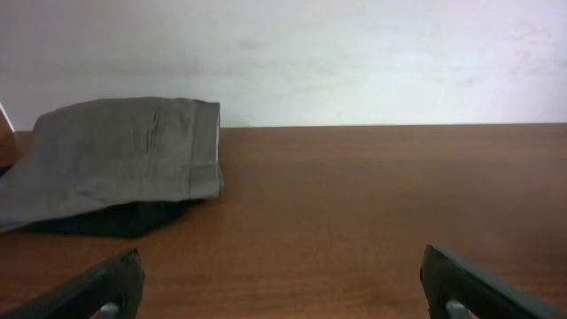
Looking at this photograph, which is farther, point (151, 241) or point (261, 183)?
point (261, 183)

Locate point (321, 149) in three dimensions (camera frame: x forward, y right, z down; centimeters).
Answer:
(54.7, 6.8, -2.1)

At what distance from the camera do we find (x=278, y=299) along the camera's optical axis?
277 mm

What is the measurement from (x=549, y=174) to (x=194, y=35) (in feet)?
2.175

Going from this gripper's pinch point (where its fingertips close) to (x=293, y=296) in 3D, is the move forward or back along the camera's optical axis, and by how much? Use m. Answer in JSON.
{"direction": "forward", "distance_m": 0.184}

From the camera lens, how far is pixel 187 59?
1.832 ft

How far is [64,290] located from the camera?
0.214ft

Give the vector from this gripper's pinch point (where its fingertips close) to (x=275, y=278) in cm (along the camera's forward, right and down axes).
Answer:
(20.3, -0.9, 8.9)

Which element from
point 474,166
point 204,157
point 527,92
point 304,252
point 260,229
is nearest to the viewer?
point 304,252

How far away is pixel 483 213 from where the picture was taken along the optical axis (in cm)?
38.7

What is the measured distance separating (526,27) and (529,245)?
0.456 metres

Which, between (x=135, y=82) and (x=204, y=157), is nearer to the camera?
(x=204, y=157)

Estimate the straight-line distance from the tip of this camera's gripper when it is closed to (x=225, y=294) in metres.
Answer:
0.219

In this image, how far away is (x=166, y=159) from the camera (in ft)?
1.386

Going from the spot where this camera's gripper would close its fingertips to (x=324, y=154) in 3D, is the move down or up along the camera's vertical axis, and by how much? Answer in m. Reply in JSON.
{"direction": "up", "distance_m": 0.044}

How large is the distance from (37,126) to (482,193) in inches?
26.50

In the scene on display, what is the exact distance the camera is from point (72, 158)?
403 mm

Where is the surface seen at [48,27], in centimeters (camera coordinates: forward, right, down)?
(52.3, -43.5, -24.5)

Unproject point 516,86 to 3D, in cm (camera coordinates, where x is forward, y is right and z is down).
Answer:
(61.1, 49.6, -15.9)

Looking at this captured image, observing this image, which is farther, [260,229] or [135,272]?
[260,229]

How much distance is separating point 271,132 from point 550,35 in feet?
1.920

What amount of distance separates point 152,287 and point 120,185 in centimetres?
15.8

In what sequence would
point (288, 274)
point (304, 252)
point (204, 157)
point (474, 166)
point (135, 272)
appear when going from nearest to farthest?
point (135, 272), point (288, 274), point (304, 252), point (204, 157), point (474, 166)

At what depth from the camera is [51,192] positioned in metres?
0.367

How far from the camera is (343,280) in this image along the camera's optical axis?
296 millimetres

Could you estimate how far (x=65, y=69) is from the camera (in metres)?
0.561

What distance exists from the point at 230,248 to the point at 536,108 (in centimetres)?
73.1
